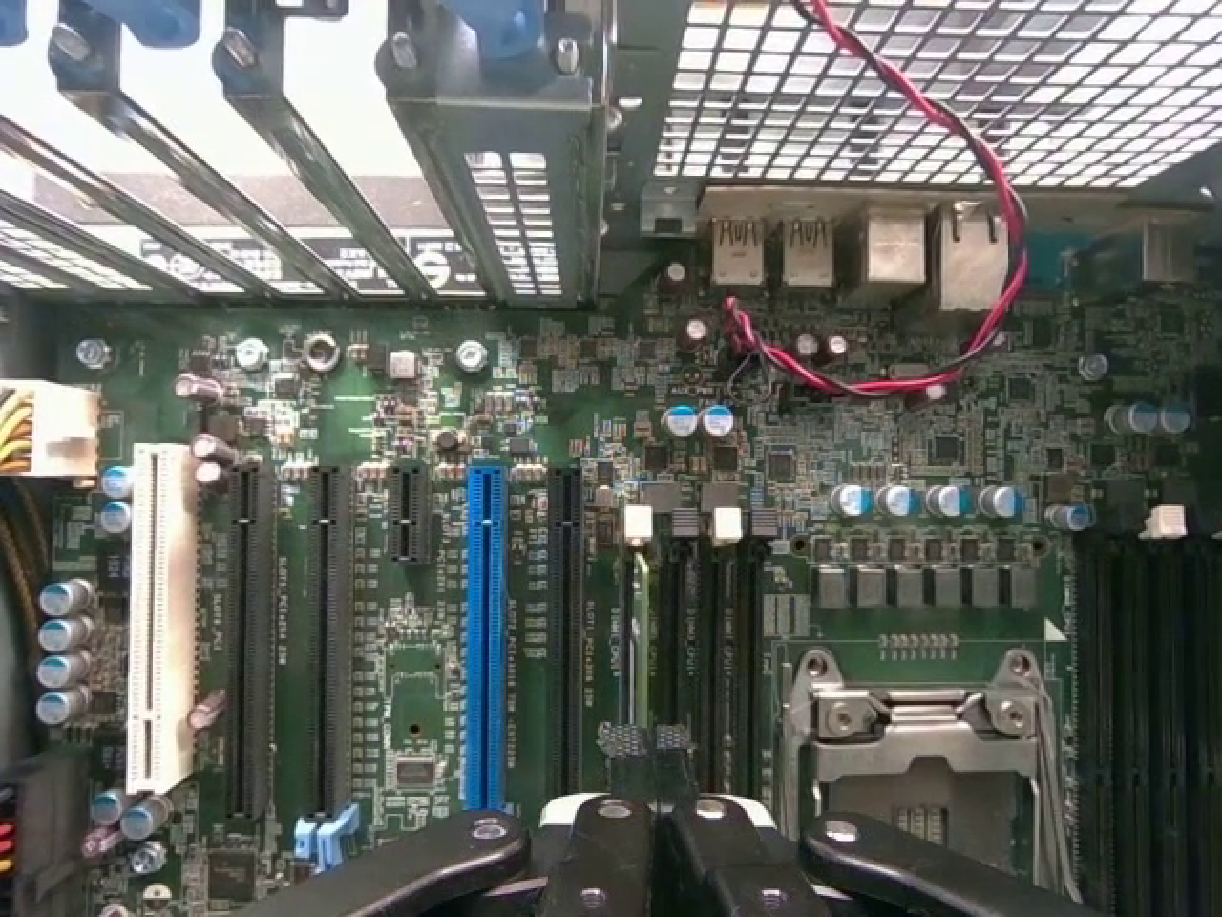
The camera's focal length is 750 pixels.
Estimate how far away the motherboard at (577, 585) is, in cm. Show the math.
Actual size ≈ 27.1 cm
Edges: (56, 605), (1076, 566)
Size in pixels = √((1076 − 56)² + (605 − 566)²) = 1021 px
Distance = focal length × actual size ÷ size in pixels = 750 × 27.1 ÷ 1021 = 19.9 cm
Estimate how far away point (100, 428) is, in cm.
19.8
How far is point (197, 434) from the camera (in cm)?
19.8
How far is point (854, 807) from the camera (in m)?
0.20
